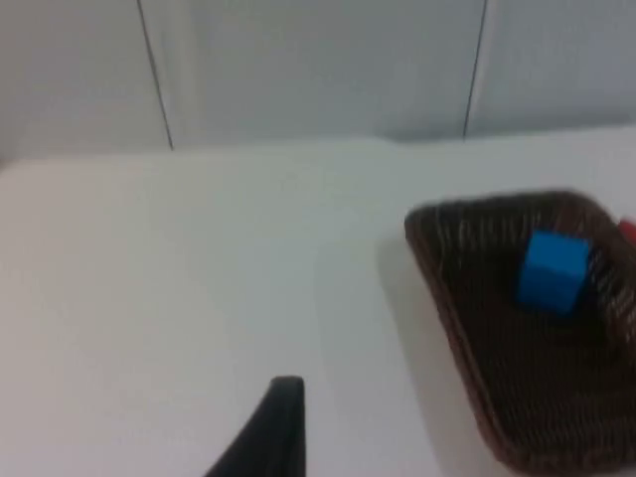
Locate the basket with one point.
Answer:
(468, 327)

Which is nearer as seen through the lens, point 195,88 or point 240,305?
point 240,305

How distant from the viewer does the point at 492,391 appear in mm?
497

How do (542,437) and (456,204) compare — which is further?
(456,204)

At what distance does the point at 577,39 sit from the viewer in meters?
0.77

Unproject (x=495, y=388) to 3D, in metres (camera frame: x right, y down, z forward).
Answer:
(0.141, 0.113, 0.498)

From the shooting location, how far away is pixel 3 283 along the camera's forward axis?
1.992ft

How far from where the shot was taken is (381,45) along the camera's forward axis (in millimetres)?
739

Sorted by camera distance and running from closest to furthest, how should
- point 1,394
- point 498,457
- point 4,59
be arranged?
point 498,457 → point 1,394 → point 4,59

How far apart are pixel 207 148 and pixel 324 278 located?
11.50 inches

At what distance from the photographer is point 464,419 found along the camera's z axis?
1.597ft

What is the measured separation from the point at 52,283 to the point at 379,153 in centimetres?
41.9

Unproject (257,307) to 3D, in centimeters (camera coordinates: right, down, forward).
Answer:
(-6.1, 5.6, 58.1)

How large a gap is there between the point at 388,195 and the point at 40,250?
38.7 centimetres

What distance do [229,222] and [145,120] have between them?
0.19m

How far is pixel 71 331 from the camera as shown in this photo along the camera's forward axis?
0.56 m

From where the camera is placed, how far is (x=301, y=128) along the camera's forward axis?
80.3 centimetres

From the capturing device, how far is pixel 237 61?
2.374 ft
